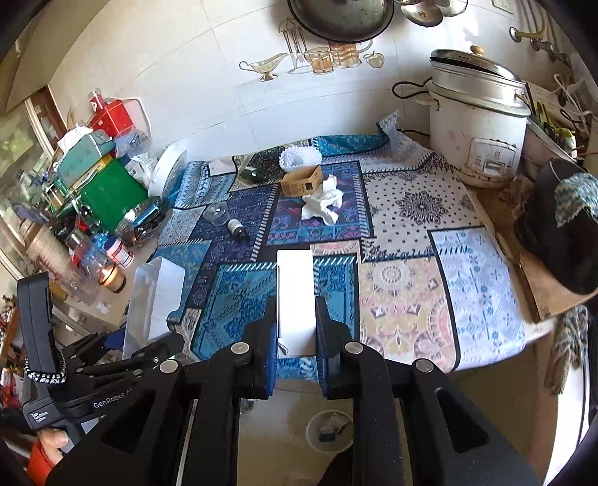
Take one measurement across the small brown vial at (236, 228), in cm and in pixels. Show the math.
Real size ≈ 4.8 cm
Edges: (231, 219), (242, 240)
Size in pixels = √((242 − 231)² + (240 − 219)²) = 24 px
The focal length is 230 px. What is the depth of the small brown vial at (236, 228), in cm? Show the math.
Distance = focal length × real size / size in pixels = 230 × 4.8 / 24 = 46.0 cm
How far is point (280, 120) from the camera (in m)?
0.56
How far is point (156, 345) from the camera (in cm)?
14.6
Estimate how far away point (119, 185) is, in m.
0.54
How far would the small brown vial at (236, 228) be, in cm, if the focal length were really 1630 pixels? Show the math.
Distance = focal length × real size / size in pixels = 1630 × 4.8 / 24 = 326.0 cm
